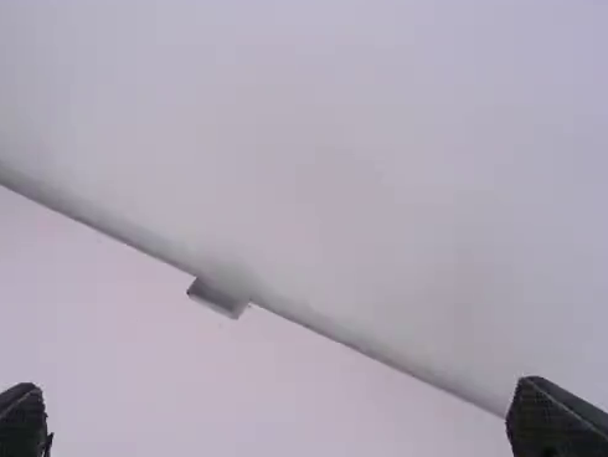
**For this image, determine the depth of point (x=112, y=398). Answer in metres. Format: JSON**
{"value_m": 0.42}

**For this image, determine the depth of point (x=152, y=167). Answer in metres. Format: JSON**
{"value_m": 0.52}

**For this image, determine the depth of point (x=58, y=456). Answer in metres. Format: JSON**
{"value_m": 0.37}

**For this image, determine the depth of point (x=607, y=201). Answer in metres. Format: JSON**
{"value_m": 0.38}

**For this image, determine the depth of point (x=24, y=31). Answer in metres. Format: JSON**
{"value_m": 0.48}

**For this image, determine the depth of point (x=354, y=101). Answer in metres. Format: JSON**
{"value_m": 0.40}

